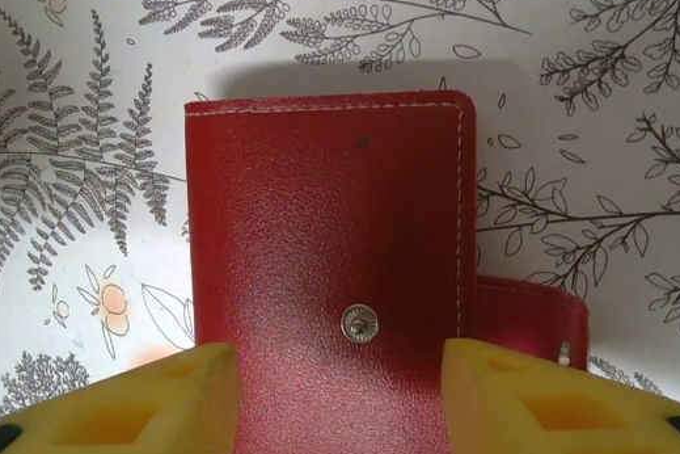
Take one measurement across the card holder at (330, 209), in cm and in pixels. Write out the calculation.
Real span ≈ 8.0 cm
Edge pixels: (192, 298), (526, 283)
Apparent span = √((526 - 192)² + (298 - 283)²) = 334 px
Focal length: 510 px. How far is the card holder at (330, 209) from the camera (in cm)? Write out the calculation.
Depth = focal length · real span / apparent span = 510 · 8.0 / 334 = 12.2 cm
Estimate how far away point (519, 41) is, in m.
0.117
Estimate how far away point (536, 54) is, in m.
0.116
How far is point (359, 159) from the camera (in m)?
0.109
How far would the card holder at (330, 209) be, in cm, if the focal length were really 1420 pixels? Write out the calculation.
Depth = focal length · real span / apparent span = 1420 · 8.0 / 334 = 34.0 cm
